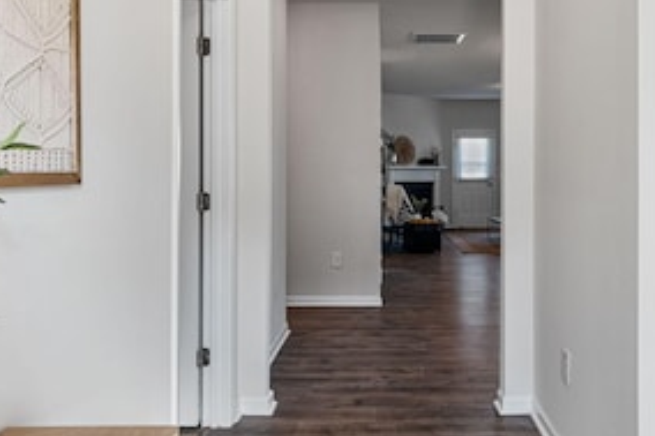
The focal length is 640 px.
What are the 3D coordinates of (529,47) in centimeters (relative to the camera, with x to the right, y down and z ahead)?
(104, -88, 311)

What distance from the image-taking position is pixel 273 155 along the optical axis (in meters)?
3.53

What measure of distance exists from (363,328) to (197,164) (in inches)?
91.2

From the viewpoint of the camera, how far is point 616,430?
6.77ft

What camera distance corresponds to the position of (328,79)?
5677 mm

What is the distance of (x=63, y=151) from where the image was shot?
5.01ft

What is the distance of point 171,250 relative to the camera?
2.30 m

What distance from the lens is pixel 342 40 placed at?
5619mm

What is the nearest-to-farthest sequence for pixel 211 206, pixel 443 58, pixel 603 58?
pixel 603 58 → pixel 211 206 → pixel 443 58

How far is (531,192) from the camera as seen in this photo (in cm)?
317

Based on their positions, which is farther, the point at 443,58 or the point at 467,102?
the point at 467,102

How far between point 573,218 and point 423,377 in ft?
5.49

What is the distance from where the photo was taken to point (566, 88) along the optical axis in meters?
2.55

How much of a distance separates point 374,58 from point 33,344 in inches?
181

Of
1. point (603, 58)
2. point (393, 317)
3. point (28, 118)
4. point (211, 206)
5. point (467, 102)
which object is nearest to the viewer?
point (28, 118)

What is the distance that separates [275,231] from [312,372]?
877 millimetres

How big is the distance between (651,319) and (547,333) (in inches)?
44.5

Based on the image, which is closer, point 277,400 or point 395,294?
point 277,400

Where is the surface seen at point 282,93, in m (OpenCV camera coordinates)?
(-0.27, -0.82, 4.12)

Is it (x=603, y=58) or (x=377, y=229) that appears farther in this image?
(x=377, y=229)

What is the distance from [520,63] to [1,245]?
2556 mm

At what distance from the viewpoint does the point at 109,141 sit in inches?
71.1

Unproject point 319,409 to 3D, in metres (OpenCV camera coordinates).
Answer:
(-0.02, 0.96, 3.40)
